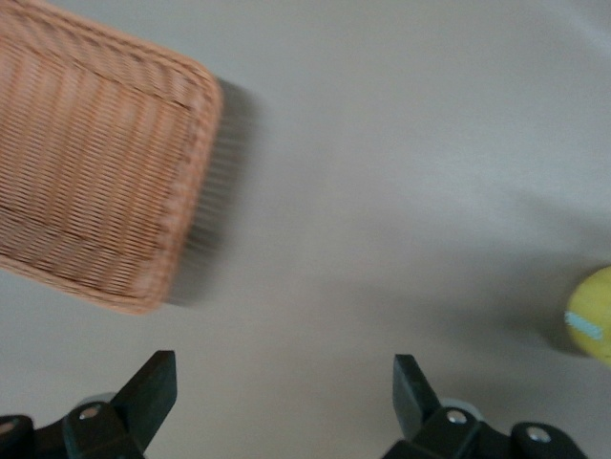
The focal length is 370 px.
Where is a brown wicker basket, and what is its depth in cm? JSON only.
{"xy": [181, 143], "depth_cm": 38.6}
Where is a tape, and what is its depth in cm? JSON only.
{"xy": [594, 325], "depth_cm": 37.3}
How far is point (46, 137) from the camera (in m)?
0.39
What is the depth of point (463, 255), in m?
0.40
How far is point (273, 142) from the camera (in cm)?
38.9
